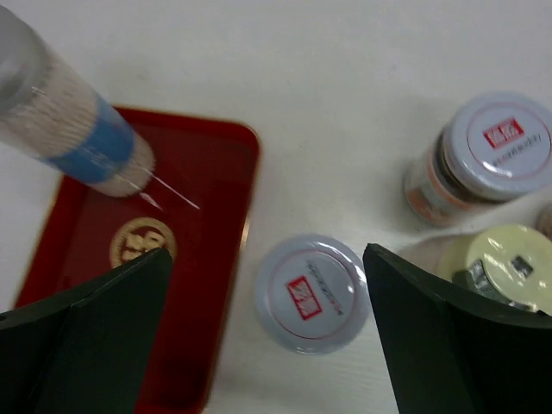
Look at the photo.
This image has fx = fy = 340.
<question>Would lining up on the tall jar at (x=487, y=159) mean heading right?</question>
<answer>yes</answer>
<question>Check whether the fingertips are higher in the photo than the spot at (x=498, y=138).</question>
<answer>No.</answer>
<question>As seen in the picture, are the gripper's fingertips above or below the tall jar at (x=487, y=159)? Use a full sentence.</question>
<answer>The gripper's fingertips appear below the tall jar at (x=487, y=159) in the picture.</answer>
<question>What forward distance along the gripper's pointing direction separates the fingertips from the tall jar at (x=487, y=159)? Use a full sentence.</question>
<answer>In the pointing direction, the distance still to close between the jaws and the tall jar at (x=487, y=159) is 62mm.</answer>
